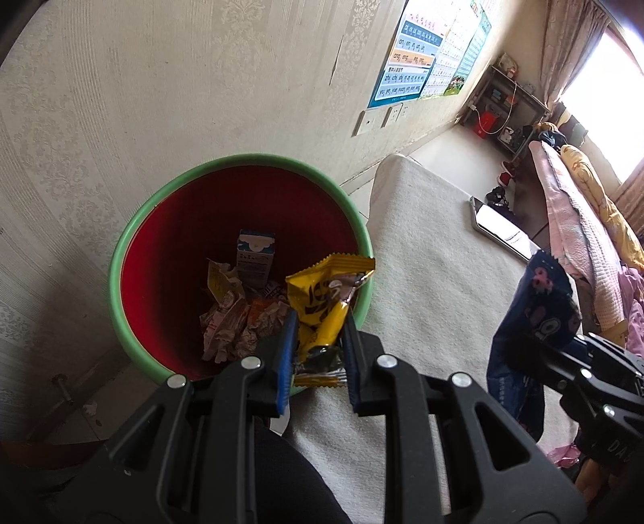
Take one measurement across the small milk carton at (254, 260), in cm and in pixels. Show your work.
Actual size: about 5.0 cm
Endpoints: (236, 257), (271, 263)
Size in pixels = sqrt((271 - 236)^2 + (263 - 257)^2) = 36 px
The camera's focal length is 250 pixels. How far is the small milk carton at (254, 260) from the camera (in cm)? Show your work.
Distance from the camera = focal length * actual size / size in pixels = 250 * 5.0 / 36 = 34.7 cm
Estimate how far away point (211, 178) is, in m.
0.252
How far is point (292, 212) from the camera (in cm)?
29.8
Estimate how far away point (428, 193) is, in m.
0.344
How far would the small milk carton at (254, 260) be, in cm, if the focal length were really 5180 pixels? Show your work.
Distance from the camera = focal length * actual size / size in pixels = 5180 * 5.0 / 36 = 719.4 cm
